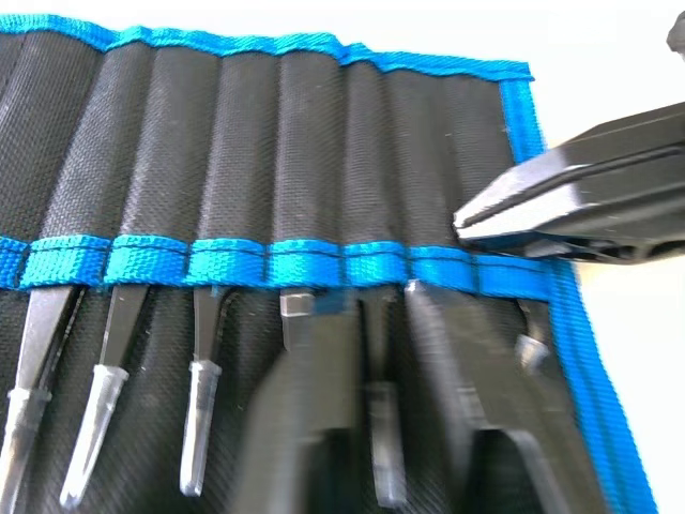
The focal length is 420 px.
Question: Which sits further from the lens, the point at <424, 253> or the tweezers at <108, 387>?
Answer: The point at <424, 253>.

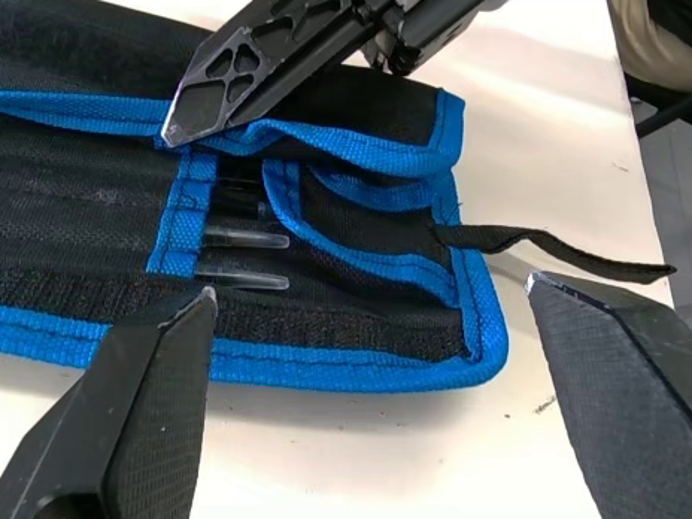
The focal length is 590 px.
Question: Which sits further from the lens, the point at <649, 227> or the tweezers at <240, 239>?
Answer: The point at <649, 227>.

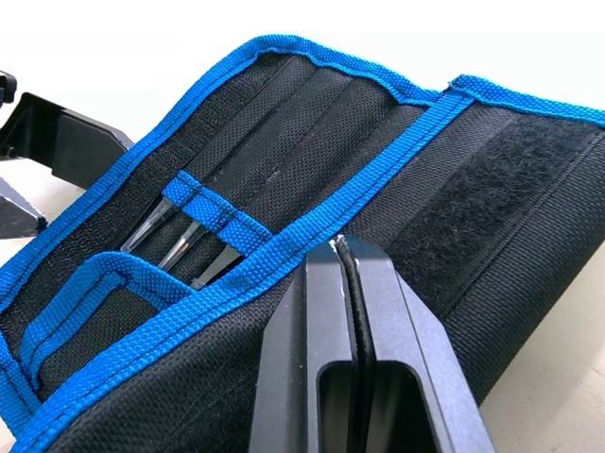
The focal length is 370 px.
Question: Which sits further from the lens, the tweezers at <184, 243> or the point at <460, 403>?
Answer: The tweezers at <184, 243>.

